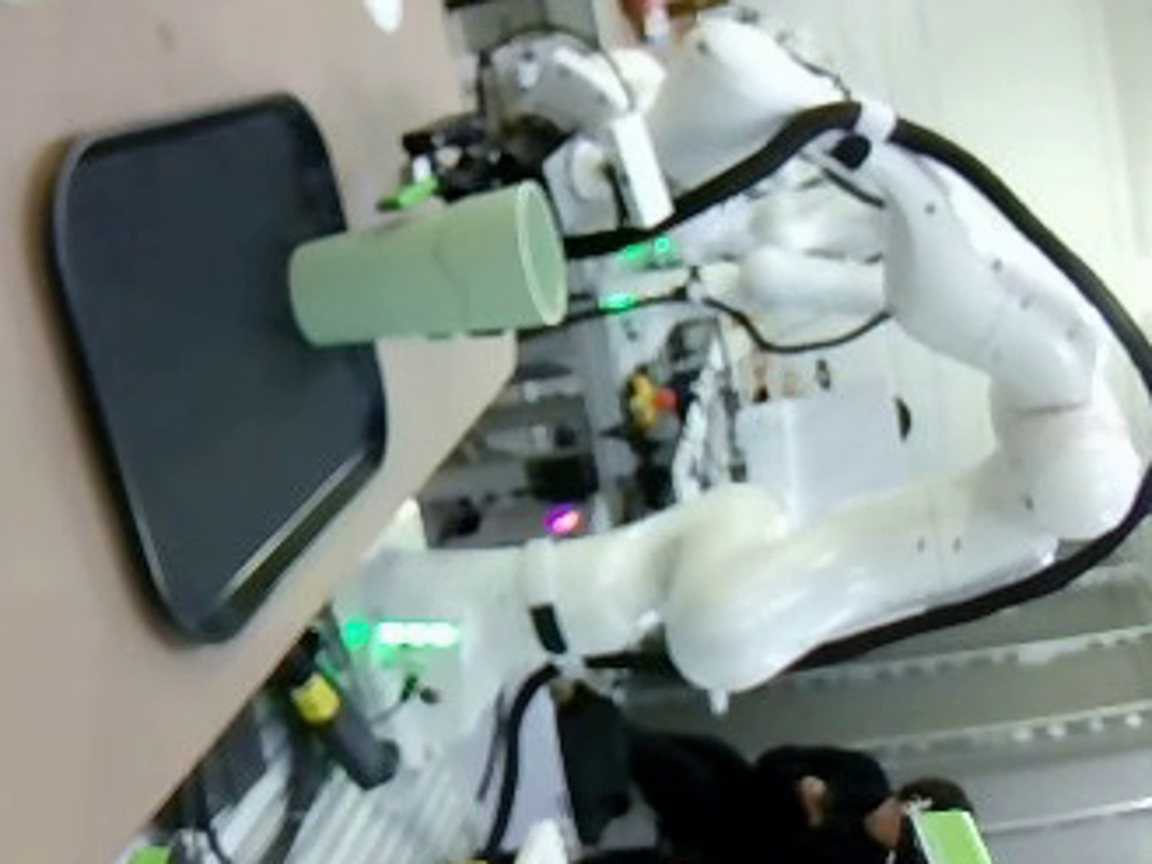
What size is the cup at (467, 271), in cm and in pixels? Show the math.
Physical span ~ 17.2 cm
Opposite edges: (297, 314), (562, 248)
Apparent span = sqrt((562 - 297)**2 + (314 - 248)**2) = 273 px
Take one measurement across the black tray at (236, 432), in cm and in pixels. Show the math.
Physical span ~ 26.4 cm
Opposite edges: (172, 123), (275, 583)
Apparent span = sqrt((275 - 172)**2 + (583 - 123)**2) = 471 px
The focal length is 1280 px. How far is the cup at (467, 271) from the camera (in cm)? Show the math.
Distance from the camera = focal length * physical span / apparent span = 1280 * 17.2 / 273 = 80.6 cm
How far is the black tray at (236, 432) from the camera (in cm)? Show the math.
Distance from the camera = focal length * physical span / apparent span = 1280 * 26.4 / 471 = 71.7 cm
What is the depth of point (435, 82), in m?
1.164
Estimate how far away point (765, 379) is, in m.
3.072
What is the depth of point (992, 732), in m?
4.369
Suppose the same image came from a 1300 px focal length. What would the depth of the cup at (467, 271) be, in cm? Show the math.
Distance from the camera = focal length * physical span / apparent span = 1300 * 17.2 / 273 = 81.9 cm
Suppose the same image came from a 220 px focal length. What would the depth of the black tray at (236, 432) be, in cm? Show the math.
Distance from the camera = focal length * physical span / apparent span = 220 * 26.4 / 471 = 12.3 cm
